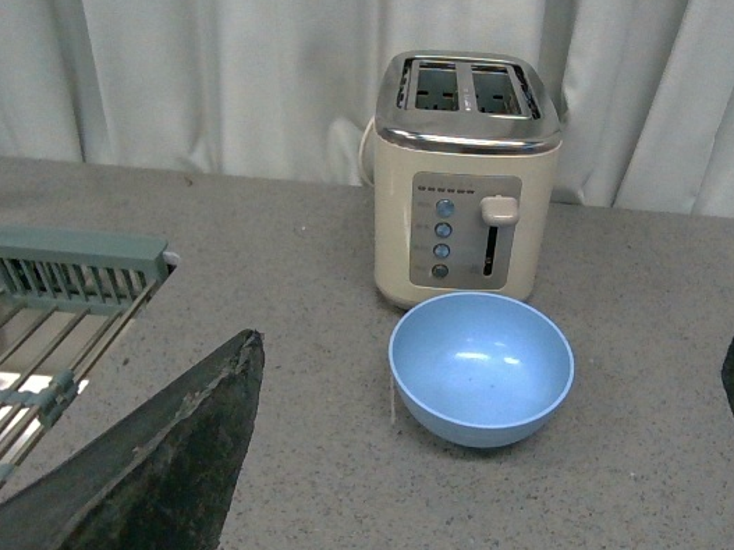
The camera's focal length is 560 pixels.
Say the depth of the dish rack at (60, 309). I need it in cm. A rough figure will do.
The camera is 60 cm from the dish rack at (60, 309).
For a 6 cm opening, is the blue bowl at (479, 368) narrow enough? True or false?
False
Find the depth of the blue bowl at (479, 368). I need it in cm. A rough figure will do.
That's 46 cm.
